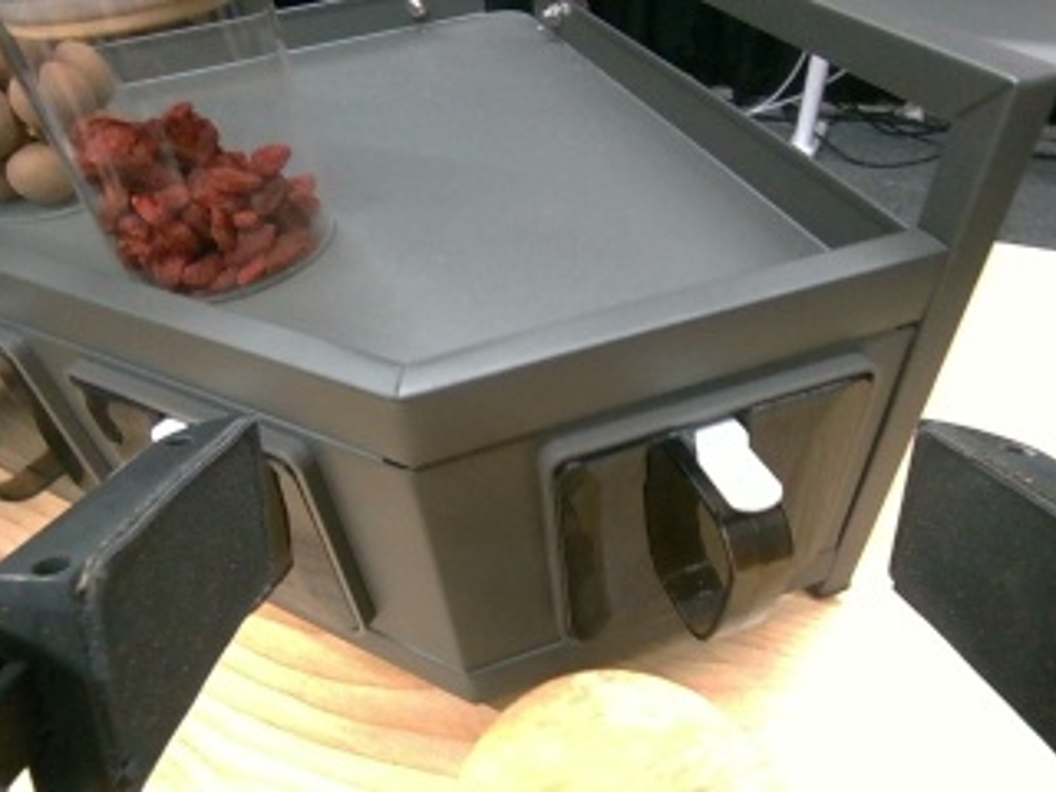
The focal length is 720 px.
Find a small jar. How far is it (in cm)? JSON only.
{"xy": [156, 74], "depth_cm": 16.2}
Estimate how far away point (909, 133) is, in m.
1.79
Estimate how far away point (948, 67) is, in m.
0.14
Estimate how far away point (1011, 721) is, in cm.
22.5
